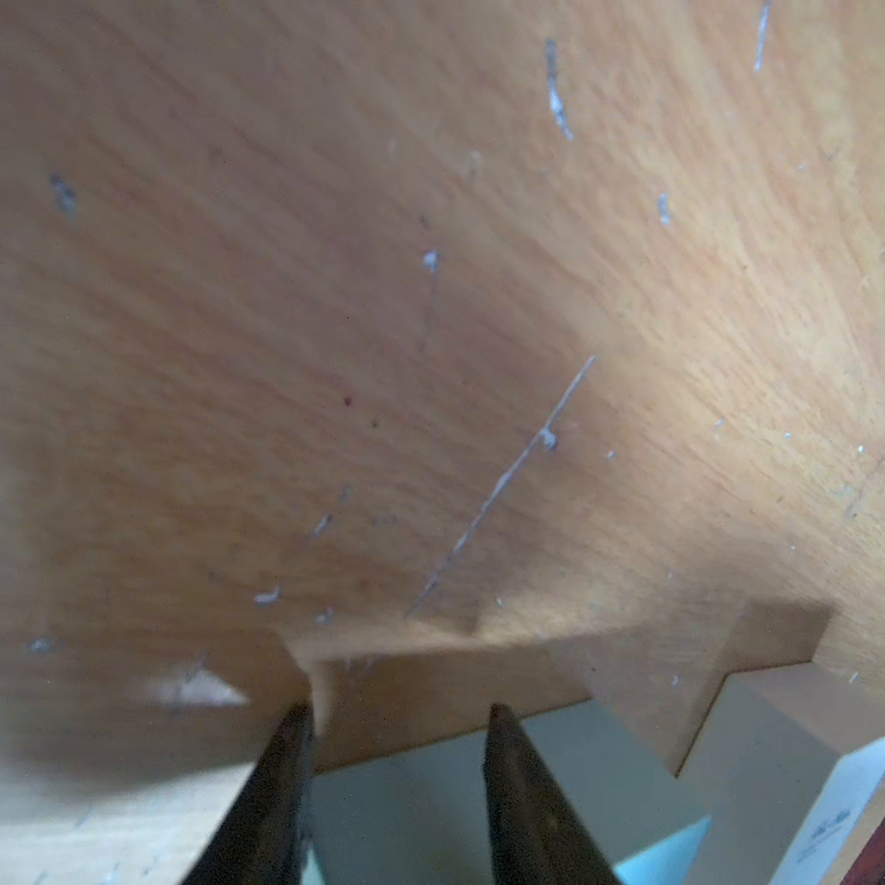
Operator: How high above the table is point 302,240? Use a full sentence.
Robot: Relative to the table, the height of point 302,240 is 0.0 centimetres.
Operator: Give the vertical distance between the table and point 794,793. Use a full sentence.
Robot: Relative to the table, the height of point 794,793 is 3.0 centimetres.
